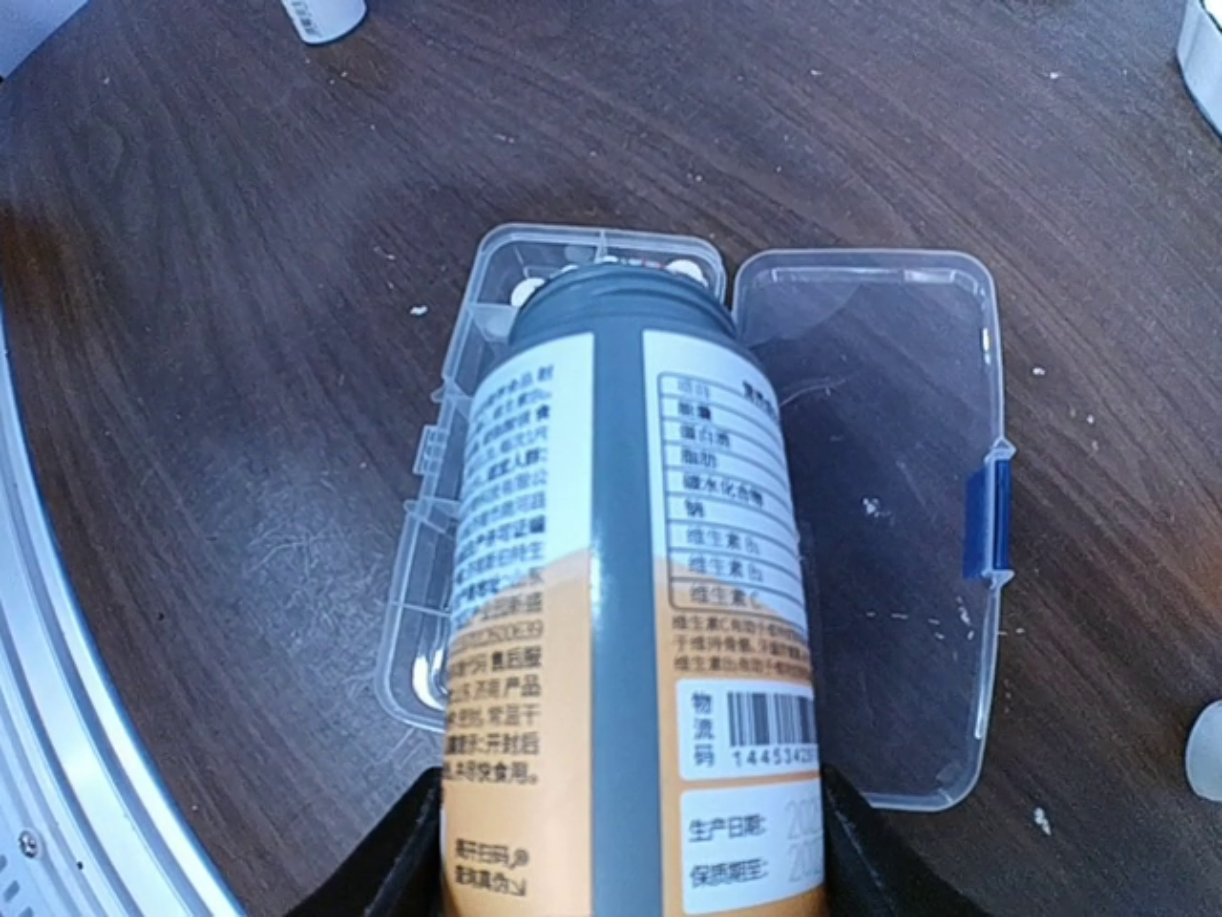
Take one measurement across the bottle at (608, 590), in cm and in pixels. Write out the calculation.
Physical span ≈ 4.5 cm
Edges: (453, 590), (800, 590)
Span in pixels = 800 − 453 = 347 px
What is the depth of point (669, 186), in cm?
18.7
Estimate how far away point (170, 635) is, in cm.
15.6
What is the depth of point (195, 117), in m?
0.225
